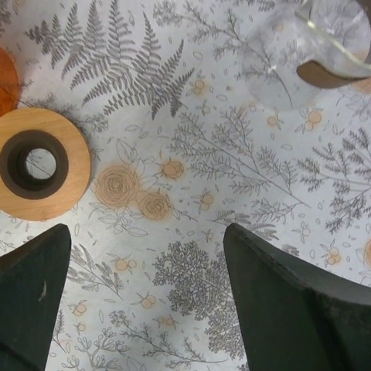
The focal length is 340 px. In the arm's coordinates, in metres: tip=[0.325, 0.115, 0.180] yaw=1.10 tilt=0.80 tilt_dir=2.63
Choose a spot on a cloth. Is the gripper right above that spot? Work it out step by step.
Cloth: pixel (146, 231)
Going straight down, the gripper lands at: (142, 194)
Offset right in the picture ≈ 0.003 m
Offset up in the picture ≈ -0.037 m
Picture right, in the arm's axes = (cos(yaw), sin(yaw)) = (cos(1.10), sin(1.10)) = (0.454, 0.891)
Picture up, in the arm's axes = (-sin(yaw), cos(yaw)) = (-0.891, 0.454)
Move = offset right × picture right + offset up × picture up = 0.003 × (0.454, 0.891) + (-0.037) × (-0.891, 0.454) = (0.034, -0.014) m
New position = tip + move = (0.325, 0.115) + (0.034, -0.014) = (0.359, 0.101) m
Length of the move = √(0.034² + (-0.014)²) = 0.037 m
Lined up (within 0.02 m)? 0.037 ≥ 0.02, so no
